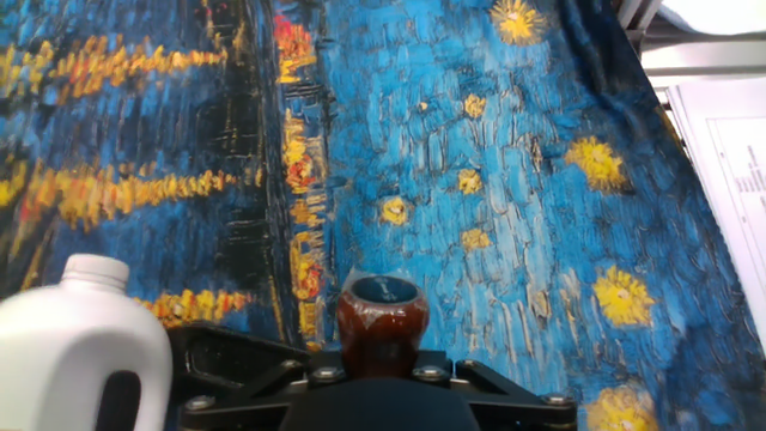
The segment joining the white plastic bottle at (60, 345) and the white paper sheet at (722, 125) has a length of 21.9 inches.
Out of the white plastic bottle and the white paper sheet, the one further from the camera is the white paper sheet.
